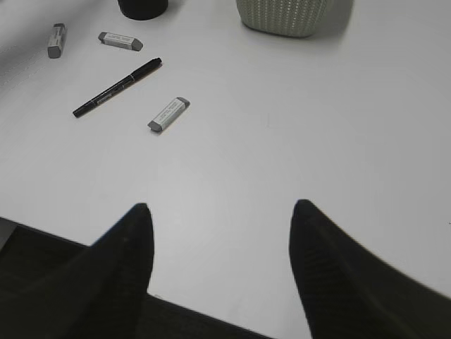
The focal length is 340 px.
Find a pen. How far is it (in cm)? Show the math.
Location: (153, 63)
Edge pixels: (74, 115), (160, 60)
Apparent span = √((160 - 74)² + (115 - 60)²) = 102 px
True span ≈ 13.7 cm
Distance from the camera = focal length · true span / apparent span = 340 · 13.7 / 102 = 45.7 cm
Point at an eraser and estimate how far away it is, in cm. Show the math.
Location: (116, 40)
Edge pixels: (98, 37), (142, 45)
Apparent span = √((142 - 98)² + (45 - 37)²) = 45 px
True span ≈ 6.6 cm
Distance from the camera = focal length · true span / apparent span = 340 · 6.6 / 45 = 49.9 cm
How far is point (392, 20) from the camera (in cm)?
53.0
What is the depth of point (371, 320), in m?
0.063
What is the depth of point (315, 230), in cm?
9.6
